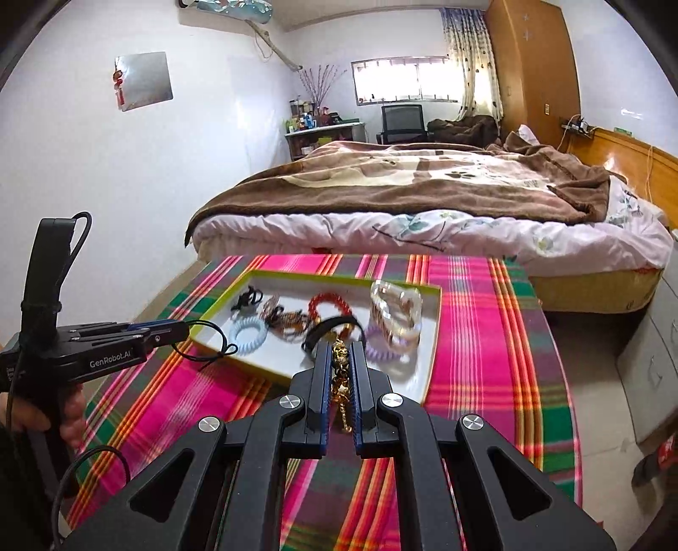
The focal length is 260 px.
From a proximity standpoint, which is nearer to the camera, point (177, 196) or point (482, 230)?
point (482, 230)

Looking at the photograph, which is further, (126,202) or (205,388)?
(126,202)

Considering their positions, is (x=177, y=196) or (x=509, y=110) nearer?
(x=177, y=196)

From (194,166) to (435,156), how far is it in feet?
5.138

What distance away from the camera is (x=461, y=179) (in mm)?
907

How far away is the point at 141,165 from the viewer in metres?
1.045

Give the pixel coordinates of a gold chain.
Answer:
(341,381)

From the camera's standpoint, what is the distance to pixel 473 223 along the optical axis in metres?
0.580

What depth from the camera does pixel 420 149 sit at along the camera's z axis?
1520mm

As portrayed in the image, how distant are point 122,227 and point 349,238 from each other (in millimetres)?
1235

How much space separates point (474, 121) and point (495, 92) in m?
0.449

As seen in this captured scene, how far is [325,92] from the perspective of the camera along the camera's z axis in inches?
91.55

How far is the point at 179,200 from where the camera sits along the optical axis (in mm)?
1368

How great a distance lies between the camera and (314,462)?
0.179m

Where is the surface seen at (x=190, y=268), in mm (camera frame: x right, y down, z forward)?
(-956, -103, 1515)

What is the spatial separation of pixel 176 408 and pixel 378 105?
9.739 feet

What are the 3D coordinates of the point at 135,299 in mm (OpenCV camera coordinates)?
(-1126, 81, 1140)

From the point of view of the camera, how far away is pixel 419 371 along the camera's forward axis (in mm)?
237
